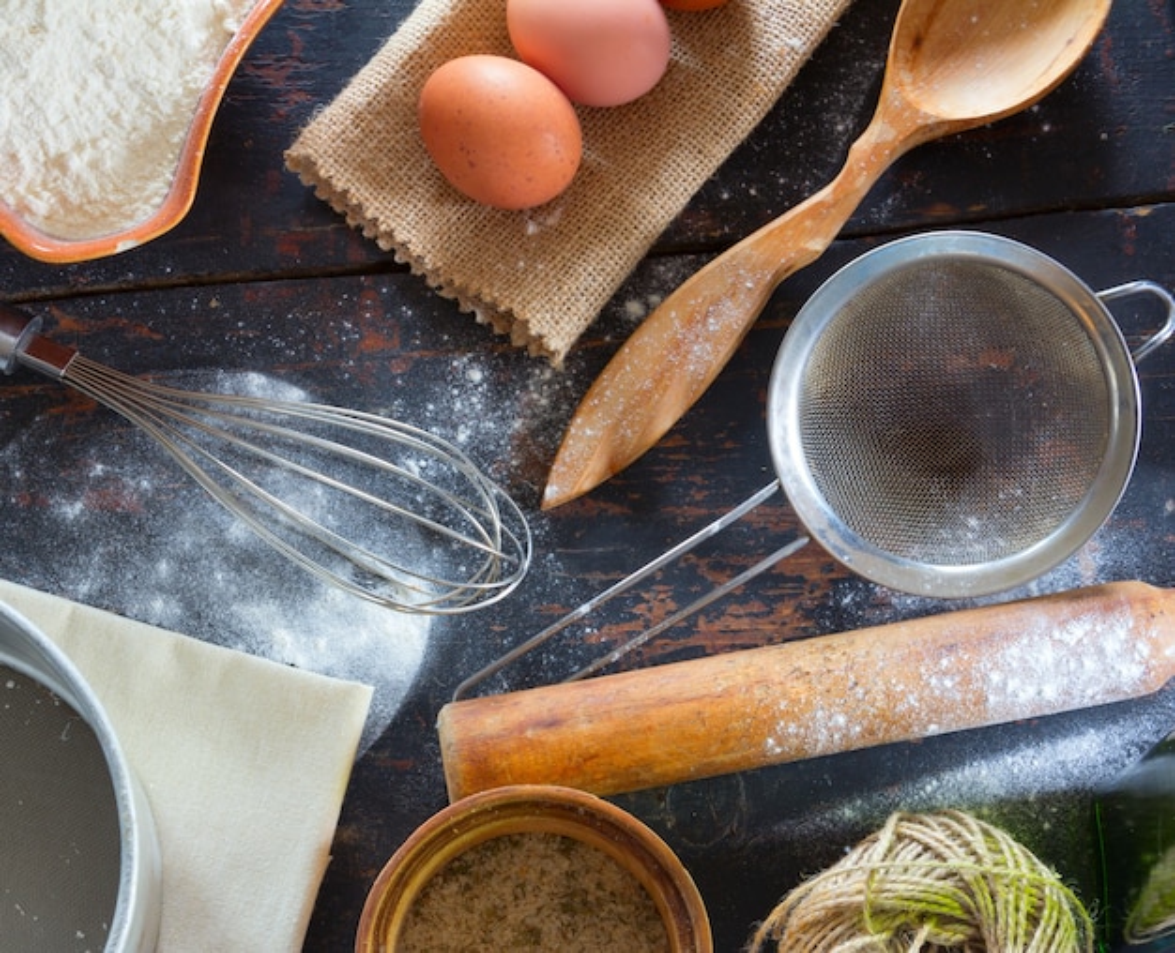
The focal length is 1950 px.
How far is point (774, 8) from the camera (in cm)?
64.9
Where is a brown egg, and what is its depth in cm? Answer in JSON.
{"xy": [500, 130], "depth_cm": 61.2}
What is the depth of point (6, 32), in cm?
62.6
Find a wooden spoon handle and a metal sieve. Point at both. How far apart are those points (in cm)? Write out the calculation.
Wooden spoon handle: pixel (708, 323), depth ~ 64.3 cm
Metal sieve: pixel (933, 423), depth ~ 65.0 cm
Gap in the image plane ~ 8.2 cm
Depth gap = 65.0 - 64.3 = 0.7 cm
Distance = sqrt(gap in the image plane**2 + depth gap**2) = sqrt(8.2**2 + 0.7**2) = 8.2 cm
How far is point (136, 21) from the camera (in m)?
0.632
